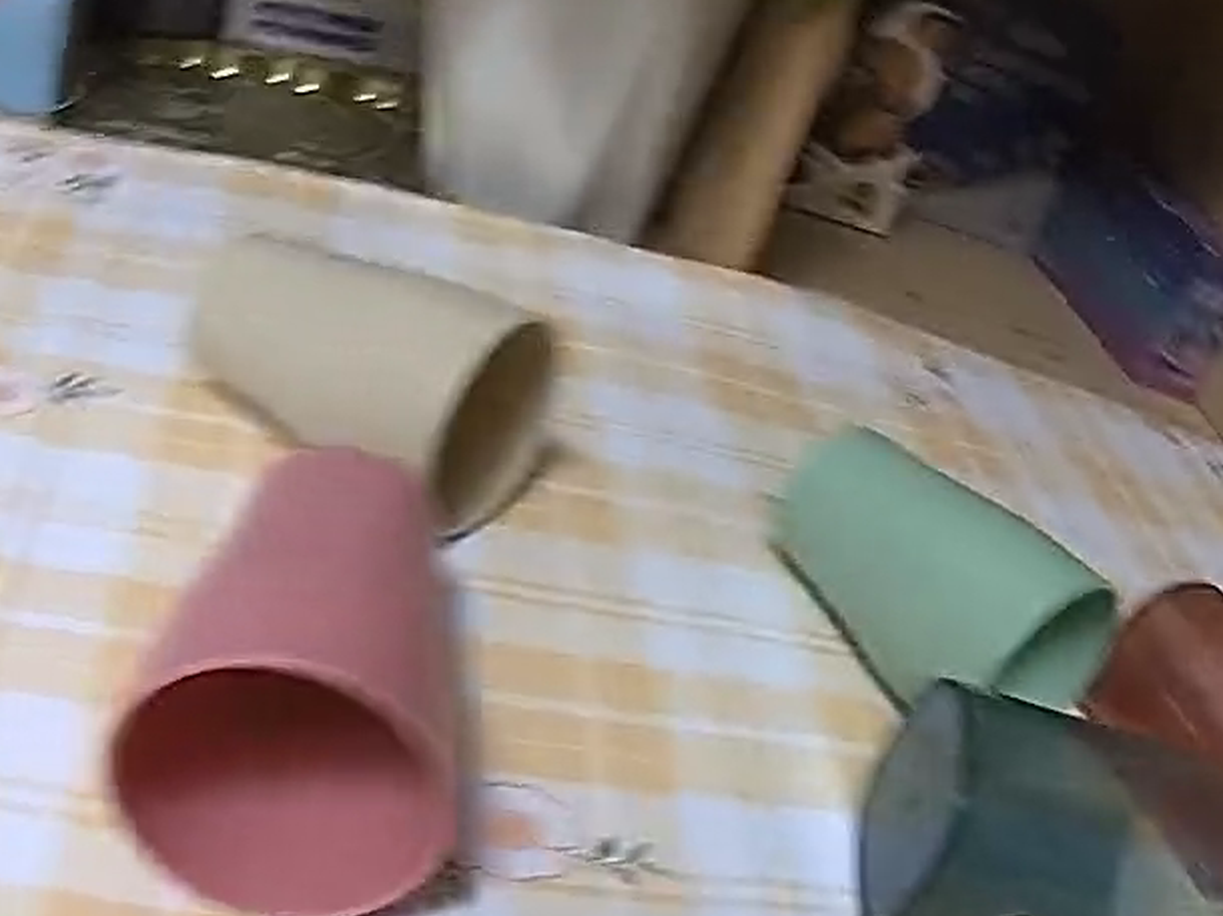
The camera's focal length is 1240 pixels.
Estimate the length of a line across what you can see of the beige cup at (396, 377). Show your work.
True span ≈ 12.5 cm
Endpoints: (196, 286), (550, 448)
Span in the image = √((550 − 196)² + (448 − 286)²) = 389 px
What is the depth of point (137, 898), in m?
0.26
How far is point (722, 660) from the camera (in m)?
0.37
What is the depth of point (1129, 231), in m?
0.76
